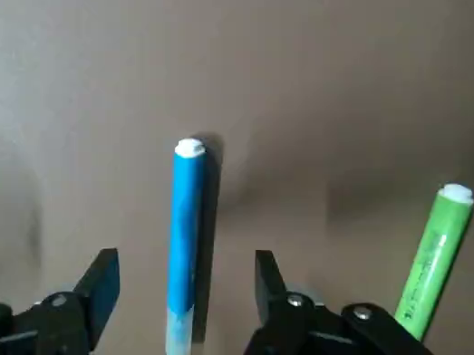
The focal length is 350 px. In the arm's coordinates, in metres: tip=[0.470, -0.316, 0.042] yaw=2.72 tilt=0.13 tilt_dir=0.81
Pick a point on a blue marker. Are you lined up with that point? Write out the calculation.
Blue marker: at (186, 233)
Going straight down, the gripper lands at: (193, 230)
Offset right in the image ≈ -0.004 m
Offset up in the image ≈ -0.002 m
Image right, in the arm's axes = (cos(yaw), sin(yaw)) = (cos(2.72), sin(2.72)) = (-0.912, 0.409)
Image up, in the arm's axes = (-sin(yaw), cos(yaw)) = (-0.409, -0.912)
Move = offset right · image right + offset up · image up = -0.004 · (-0.912, 0.409) + (-0.002) · (-0.409, -0.912) = (0.004, 0.000) m
New position = tip + move = (0.470, -0.316) + (0.004, 0.000) = (0.474, -0.316) m
Distance to move = √(0.004² + 0.000²) = 0.004 m
Lined up (within 0.02 m)? 0.004 < 0.02, so yes
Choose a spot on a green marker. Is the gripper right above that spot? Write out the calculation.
Green marker: at (435, 260)
Going straight down, the gripper lands at: (193, 230)
Offset right in the image ≈ 0.127 m
Offset up in the image ≈ -0.017 m
Image right, in the arm's axes = (cos(yaw), sin(yaw)) = (cos(2.72), sin(2.72)) = (-0.912, 0.409)
Image up, in the arm's axes = (-sin(yaw), cos(yaw)) = (-0.409, -0.912)
Move = offset right · image right + offset up · image up = 0.127 · (-0.912, 0.409) + (-0.017) · (-0.409, -0.912) = (-0.109, 0.067) m
New position = tip + move = (0.470, -0.316) + (-0.109, 0.067) = (0.361, -0.249) m
Distance to move = √((-0.109)² + 0.067²) = 0.128 m
Lined up (within 0.02 m)? 0.128 ≥ 0.02, so no
